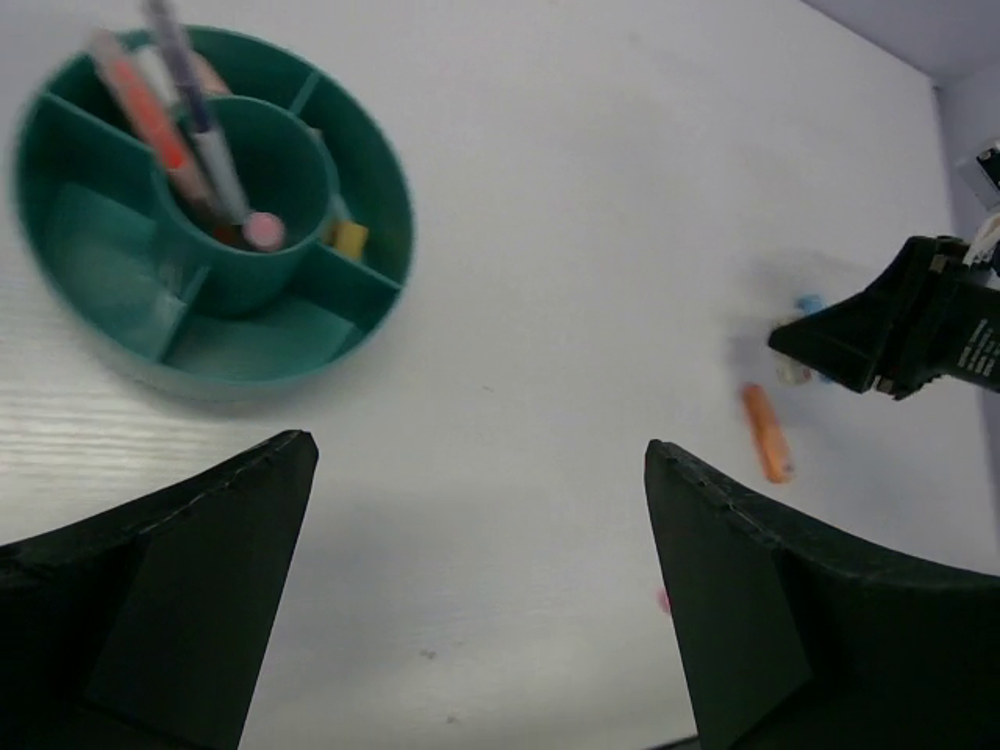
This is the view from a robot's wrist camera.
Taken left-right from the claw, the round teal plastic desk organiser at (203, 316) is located 137 mm left.
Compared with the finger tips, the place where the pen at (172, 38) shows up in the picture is higher.
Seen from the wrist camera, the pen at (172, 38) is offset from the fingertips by 96 mm left.
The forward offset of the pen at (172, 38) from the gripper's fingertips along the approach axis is 117 mm.
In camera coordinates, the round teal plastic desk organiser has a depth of 293 mm.
